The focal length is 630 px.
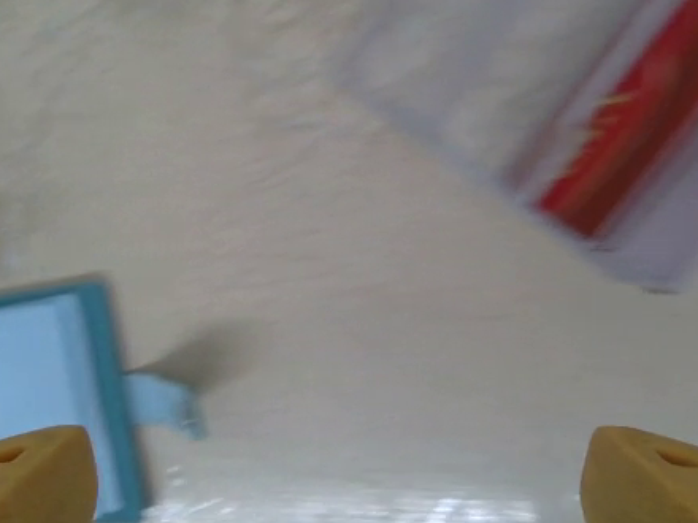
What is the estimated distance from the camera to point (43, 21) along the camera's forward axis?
25.0cm

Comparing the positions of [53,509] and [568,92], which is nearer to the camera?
[53,509]

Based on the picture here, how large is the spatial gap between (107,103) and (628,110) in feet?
0.638

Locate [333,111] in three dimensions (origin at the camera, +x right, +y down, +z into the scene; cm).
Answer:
(-0.6, -5.7, 23.4)

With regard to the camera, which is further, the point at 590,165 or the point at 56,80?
the point at 56,80

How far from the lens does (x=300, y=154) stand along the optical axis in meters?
0.238

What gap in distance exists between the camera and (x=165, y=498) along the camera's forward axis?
0.886ft

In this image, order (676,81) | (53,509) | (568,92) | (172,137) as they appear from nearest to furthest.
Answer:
(53,509) → (676,81) → (568,92) → (172,137)

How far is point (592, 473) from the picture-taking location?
0.308 ft

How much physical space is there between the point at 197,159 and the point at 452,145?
0.328 feet

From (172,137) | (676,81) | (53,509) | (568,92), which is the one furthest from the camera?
(172,137)

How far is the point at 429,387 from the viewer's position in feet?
0.795

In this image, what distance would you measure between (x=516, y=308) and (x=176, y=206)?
0.138m

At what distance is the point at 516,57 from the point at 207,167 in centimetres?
12.4

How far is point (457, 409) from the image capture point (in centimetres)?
24.1

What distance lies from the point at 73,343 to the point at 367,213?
13.5cm

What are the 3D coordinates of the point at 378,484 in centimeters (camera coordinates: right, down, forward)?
(1.2, 8.8, 25.2)

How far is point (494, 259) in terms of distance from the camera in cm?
23.1

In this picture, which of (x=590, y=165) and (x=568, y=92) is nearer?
(x=590, y=165)

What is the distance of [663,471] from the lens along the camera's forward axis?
0.077 meters

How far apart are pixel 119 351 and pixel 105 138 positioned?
0.089 m

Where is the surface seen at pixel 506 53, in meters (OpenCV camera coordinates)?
(0.056, -0.074, 0.220)

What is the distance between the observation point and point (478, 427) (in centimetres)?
24.1
